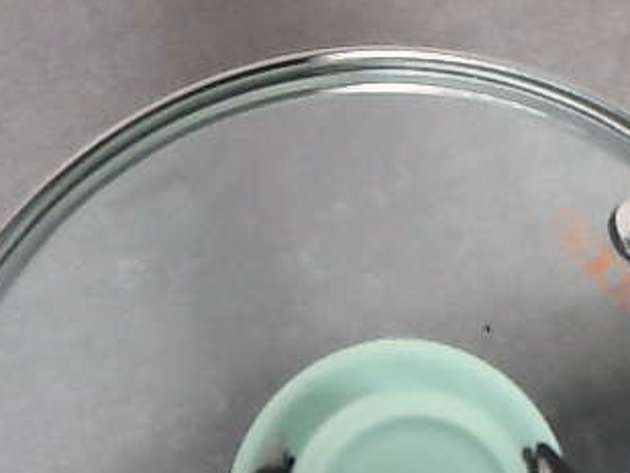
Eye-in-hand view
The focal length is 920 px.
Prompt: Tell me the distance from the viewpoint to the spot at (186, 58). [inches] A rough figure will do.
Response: 18 in or so.

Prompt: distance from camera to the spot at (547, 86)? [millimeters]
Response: Depth: 163 mm.

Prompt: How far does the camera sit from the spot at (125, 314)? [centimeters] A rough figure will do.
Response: Around 42 cm.

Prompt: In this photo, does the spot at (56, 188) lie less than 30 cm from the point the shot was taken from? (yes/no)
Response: yes

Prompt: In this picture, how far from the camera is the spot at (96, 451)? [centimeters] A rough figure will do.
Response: That's 40 cm.

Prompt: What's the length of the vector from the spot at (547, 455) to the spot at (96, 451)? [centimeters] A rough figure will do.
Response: That's roughly 32 cm.

